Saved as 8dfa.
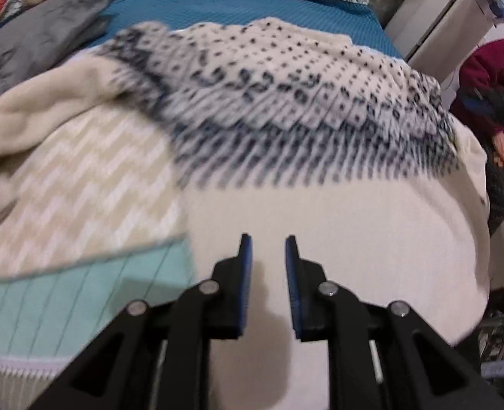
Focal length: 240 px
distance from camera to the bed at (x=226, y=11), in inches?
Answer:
14 inches.
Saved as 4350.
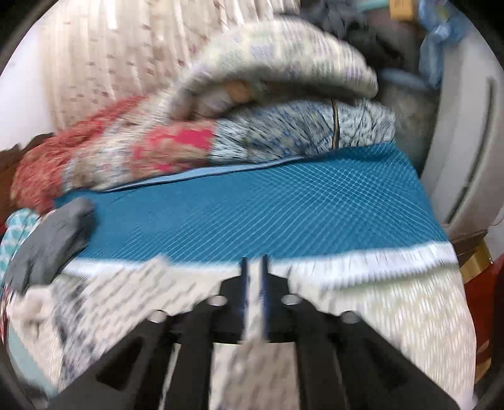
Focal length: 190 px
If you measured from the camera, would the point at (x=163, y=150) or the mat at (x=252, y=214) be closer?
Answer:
The mat at (x=252, y=214).
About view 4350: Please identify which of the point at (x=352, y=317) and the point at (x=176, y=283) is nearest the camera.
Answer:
The point at (x=352, y=317).
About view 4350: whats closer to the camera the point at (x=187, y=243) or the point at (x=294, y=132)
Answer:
The point at (x=187, y=243).
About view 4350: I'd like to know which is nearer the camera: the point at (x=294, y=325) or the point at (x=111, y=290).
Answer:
The point at (x=294, y=325).
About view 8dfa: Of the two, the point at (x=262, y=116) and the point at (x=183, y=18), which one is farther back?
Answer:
The point at (x=183, y=18).
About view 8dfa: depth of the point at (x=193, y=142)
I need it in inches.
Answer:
8 inches.
